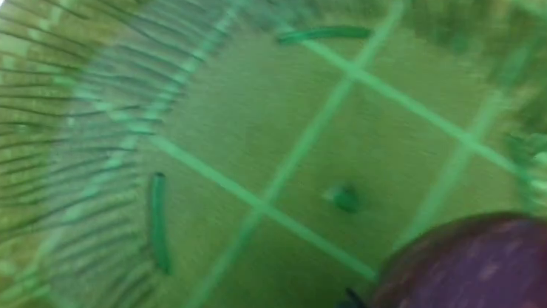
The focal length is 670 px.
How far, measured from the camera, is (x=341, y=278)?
187 millimetres

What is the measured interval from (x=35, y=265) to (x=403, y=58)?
0.408ft

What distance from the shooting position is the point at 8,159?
7.41 inches

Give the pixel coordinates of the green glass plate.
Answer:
[132, 130]

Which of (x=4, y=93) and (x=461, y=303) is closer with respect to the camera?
(x=461, y=303)

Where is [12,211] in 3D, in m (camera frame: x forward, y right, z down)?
(0.186, -0.071, 0.016)

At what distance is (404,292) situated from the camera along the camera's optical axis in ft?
0.341

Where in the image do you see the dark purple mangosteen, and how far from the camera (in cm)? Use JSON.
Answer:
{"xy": [503, 286], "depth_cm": 10.0}

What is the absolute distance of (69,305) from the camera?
183mm

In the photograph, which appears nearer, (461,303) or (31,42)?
(461,303)

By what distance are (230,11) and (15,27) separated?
6.1cm

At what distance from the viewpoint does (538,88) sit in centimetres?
20.9

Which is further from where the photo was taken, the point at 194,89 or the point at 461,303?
the point at 194,89

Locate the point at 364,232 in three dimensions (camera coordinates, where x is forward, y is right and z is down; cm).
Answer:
(19.2, 2.6, 2.3)

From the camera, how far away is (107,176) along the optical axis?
0.195 m

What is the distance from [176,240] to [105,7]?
7.1 cm

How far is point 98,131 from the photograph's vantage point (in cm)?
19.8

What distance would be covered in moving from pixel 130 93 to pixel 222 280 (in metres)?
0.062

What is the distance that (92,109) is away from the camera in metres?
0.199
